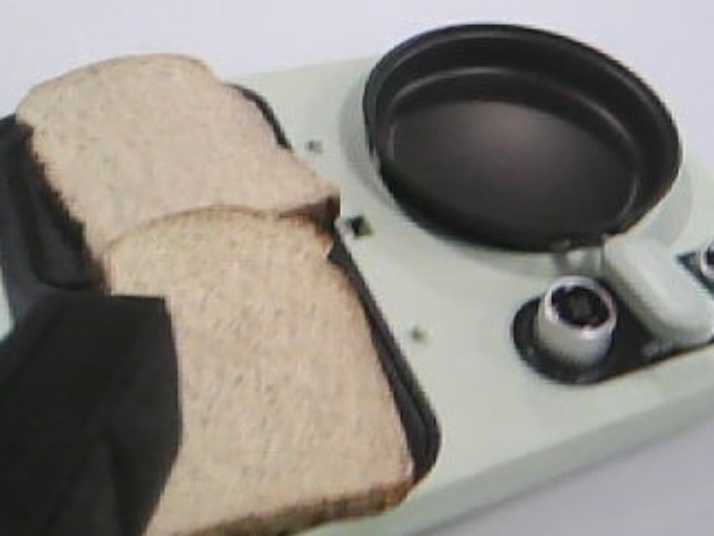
The point at (672,34) has a depth from the camera of 30in.
In this image, the point at (290,261) is behind the point at (30,403) by roughly 14in.
Straight-line distance, the point at (290,261) to the point at (417,388): 3in.
